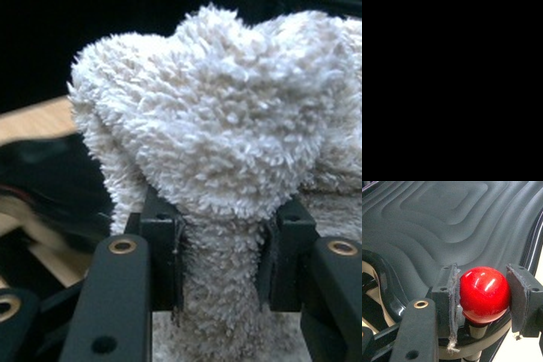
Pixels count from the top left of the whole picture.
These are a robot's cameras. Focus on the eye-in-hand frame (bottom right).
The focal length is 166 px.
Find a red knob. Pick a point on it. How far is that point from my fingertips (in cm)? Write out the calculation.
Where the fingertips would meet: at (481, 275), depth ≈ 11.2 cm
Red knob: at (484, 293), depth ≈ 9.0 cm
Forward = object depth - fingertip depth = 9.0 - 11.2 = -2.2 cm
Right of the fingertips ≈ 0.0 cm
Down from the fingertips ≈ 0.9 cm
Distance = sqrt(forward^2 + right^2 + down^2) = sqrt((-2.2)^2 + 0.0^2 + 0.9^2) = 2.4 cm
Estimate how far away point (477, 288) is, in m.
0.092
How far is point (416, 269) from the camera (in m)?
0.175
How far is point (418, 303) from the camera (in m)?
0.075
